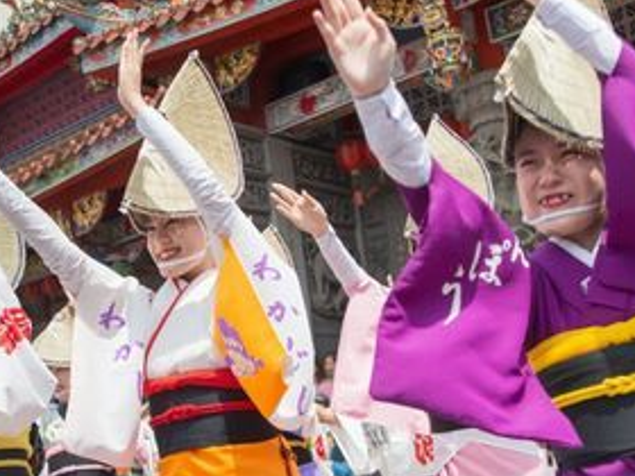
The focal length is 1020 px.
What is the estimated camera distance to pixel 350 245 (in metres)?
9.79

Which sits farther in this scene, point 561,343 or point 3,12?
point 3,12

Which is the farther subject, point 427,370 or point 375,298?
point 375,298

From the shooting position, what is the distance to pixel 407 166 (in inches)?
85.8

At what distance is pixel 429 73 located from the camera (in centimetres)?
745

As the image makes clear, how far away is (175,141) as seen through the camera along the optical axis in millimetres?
2936

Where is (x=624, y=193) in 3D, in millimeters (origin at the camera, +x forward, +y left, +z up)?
(2055, -592, 82)

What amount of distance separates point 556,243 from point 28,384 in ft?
6.68

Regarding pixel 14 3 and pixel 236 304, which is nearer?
pixel 236 304

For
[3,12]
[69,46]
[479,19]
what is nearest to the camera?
[479,19]

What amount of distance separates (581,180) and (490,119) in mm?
5129

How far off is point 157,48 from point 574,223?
6.55 metres

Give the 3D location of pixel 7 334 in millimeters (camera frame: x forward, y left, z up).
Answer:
(3524, 1096, -339)

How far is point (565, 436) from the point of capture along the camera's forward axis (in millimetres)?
2047

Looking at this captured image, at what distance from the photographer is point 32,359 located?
3.59 metres

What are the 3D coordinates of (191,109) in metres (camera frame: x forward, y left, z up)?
(3.54, 0.44, 0.44)

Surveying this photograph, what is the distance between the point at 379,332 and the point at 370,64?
56cm

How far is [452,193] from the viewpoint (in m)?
2.18

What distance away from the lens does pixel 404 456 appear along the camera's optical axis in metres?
6.13

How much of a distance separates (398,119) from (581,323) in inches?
22.9

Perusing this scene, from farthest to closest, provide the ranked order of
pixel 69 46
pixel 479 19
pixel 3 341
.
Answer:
pixel 69 46
pixel 479 19
pixel 3 341

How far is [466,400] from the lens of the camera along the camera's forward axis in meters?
2.06

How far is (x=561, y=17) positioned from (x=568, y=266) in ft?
1.73
